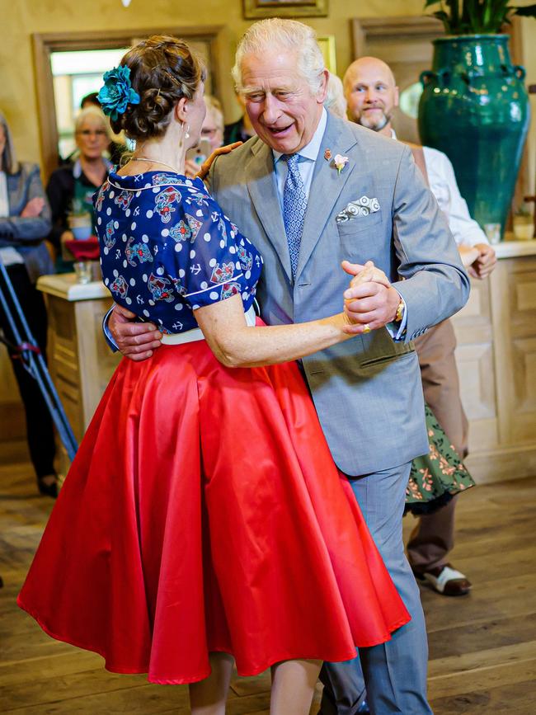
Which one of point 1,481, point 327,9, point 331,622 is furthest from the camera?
point 327,9

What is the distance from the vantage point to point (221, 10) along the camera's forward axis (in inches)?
246

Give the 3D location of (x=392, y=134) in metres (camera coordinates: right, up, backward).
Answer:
(0.44, 0.78, -3.43)

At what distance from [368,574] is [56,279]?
112 inches

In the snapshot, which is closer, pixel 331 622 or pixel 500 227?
pixel 331 622

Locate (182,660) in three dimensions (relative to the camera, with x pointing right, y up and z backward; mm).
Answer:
(-169, -600, -1939)

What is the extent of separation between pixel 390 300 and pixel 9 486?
365cm

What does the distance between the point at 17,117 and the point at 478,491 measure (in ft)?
12.0

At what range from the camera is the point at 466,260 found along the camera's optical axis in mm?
3055

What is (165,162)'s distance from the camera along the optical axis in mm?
1988

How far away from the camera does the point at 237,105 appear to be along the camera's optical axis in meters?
6.39

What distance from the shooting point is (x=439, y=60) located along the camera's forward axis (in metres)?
4.48

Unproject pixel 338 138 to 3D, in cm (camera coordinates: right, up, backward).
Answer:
(15, 48, -213)

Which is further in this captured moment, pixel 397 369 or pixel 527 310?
pixel 527 310

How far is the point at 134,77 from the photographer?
1.93 metres

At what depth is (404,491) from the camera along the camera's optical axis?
2236 mm

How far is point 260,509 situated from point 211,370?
299 mm

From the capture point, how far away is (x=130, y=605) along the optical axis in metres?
2.01

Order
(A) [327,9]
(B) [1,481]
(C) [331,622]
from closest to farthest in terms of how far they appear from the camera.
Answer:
(C) [331,622] < (B) [1,481] < (A) [327,9]

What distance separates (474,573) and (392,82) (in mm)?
1756

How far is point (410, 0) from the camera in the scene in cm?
656

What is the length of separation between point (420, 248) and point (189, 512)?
726 millimetres

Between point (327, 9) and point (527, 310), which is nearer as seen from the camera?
point (527, 310)
